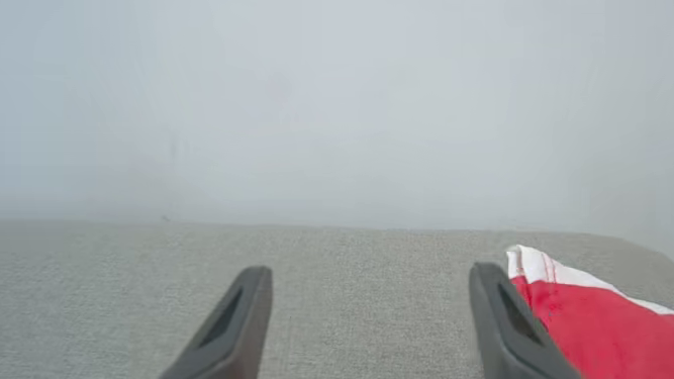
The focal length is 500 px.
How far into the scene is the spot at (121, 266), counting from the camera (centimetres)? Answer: Around 41.7 cm.
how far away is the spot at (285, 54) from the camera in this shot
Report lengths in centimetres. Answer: It's 55.2 cm away.
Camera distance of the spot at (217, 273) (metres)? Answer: The spot at (217, 273) sits about 0.401 m away.
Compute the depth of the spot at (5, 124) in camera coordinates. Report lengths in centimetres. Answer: The depth is 60.6 cm.
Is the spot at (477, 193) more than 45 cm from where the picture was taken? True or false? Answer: True
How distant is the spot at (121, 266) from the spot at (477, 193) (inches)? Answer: Looks like 15.5 in.
